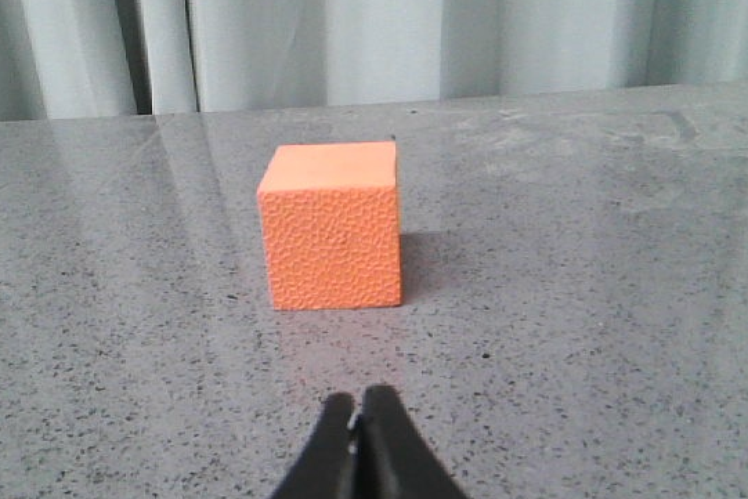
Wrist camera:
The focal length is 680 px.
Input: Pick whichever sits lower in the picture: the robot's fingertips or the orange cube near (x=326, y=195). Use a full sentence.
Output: In the picture, the robot's fingertips appear lower than the orange cube near (x=326, y=195).
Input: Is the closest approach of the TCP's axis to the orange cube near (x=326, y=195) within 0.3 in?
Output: No
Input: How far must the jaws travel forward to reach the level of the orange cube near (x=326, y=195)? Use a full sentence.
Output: Counting only the direction the gripper points, the orange cube near (x=326, y=195) is ahead of the jaw tips by 0.183 m.
